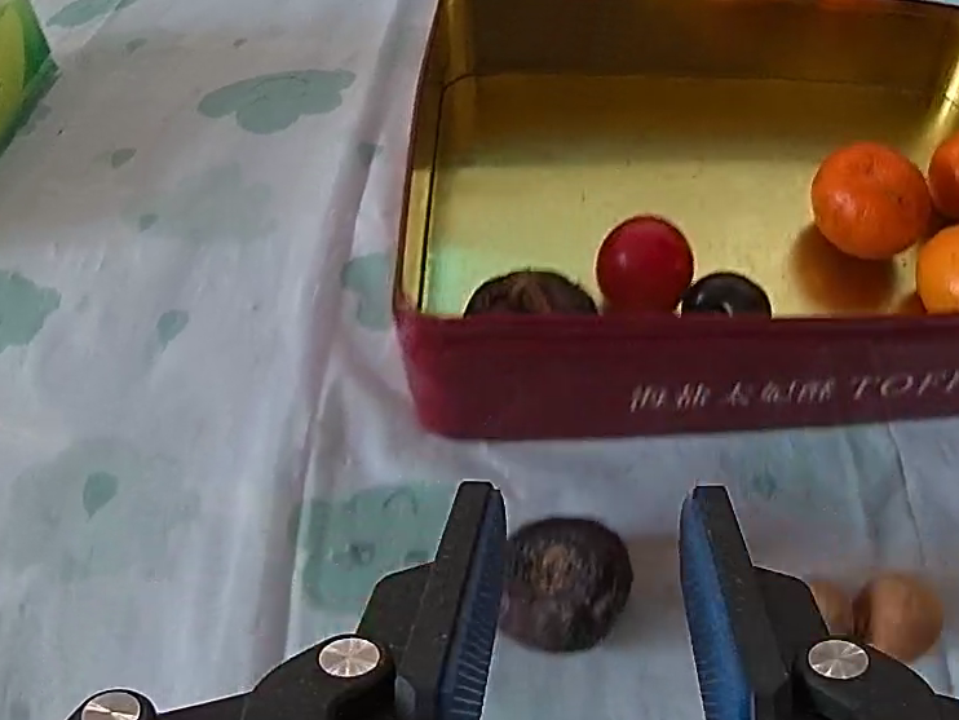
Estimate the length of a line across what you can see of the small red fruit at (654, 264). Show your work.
Physical size ≈ 2.9 cm
Edge pixels: (596, 264), (693, 264)
Apparent size = 693 - 596 = 97 px
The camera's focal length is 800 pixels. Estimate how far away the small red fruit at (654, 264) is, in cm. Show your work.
Distance = focal length * physical size / apparent size = 800 * 2.9 / 97 = 23.9 cm
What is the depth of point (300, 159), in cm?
29.1
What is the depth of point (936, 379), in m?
0.210
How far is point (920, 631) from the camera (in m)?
0.165
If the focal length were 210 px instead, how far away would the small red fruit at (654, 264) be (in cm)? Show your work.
Distance = focal length * physical size / apparent size = 210 * 2.9 / 97 = 6.3 cm
